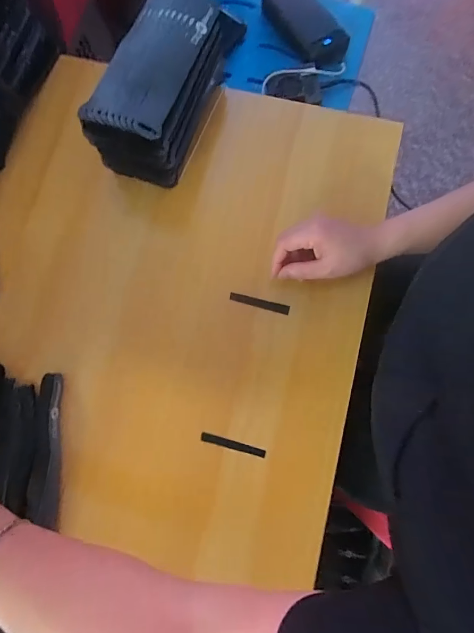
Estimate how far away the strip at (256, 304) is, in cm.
43.0
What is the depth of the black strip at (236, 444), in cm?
39.9
